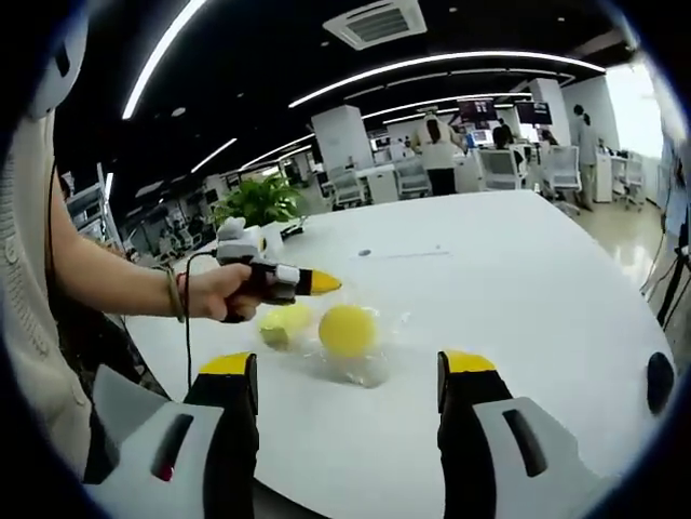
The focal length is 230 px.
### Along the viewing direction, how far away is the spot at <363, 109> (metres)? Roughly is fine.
5.5 metres

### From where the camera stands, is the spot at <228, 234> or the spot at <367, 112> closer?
the spot at <228, 234>

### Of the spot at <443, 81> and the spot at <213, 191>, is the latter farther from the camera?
yes

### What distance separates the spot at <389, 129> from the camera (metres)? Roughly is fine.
5.6 metres

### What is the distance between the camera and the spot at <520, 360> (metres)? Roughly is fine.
0.2 metres

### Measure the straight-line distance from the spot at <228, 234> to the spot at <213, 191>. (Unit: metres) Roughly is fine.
6.3 metres

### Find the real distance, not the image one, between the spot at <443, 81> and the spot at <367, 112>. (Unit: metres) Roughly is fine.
2.4 metres

